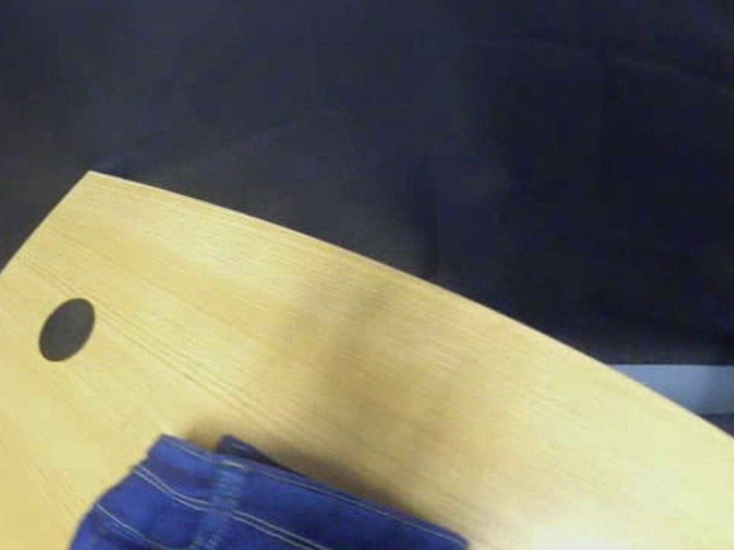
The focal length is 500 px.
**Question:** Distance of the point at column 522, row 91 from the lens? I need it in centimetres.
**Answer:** Around 58.6 cm.

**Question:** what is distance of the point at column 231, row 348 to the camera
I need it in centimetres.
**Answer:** It's 27.5 cm away.

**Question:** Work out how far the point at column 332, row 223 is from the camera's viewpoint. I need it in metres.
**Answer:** It's roughly 0.662 m from the lens.

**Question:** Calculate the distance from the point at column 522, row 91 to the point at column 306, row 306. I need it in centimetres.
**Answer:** ~49.8 cm

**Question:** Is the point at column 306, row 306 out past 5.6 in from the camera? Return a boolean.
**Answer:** True

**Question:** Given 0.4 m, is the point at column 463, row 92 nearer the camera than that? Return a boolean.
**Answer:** False

